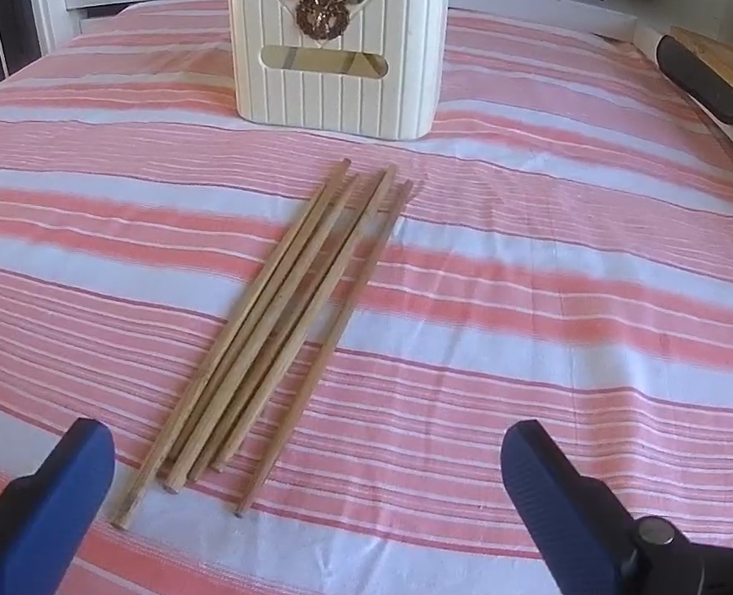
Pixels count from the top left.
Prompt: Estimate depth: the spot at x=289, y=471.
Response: About 184 mm.

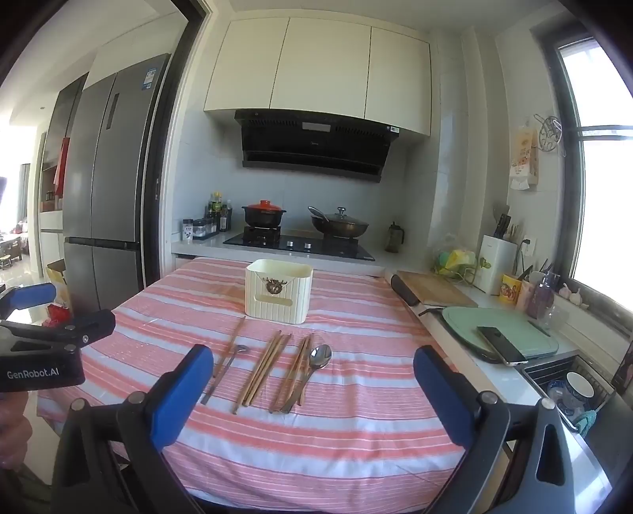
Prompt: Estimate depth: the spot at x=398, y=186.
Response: About 1506 mm.

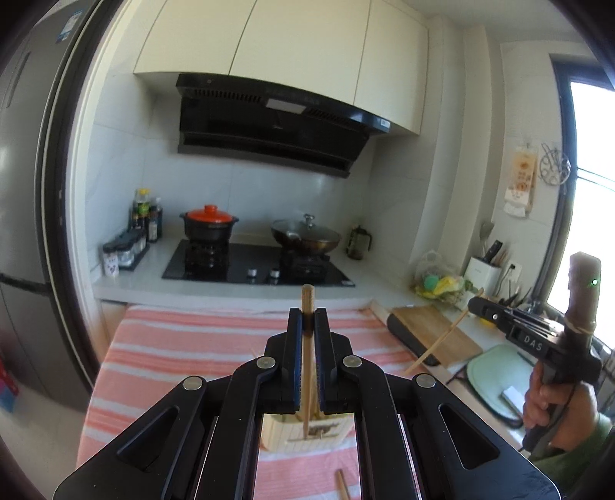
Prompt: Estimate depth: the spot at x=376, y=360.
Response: About 617 mm.

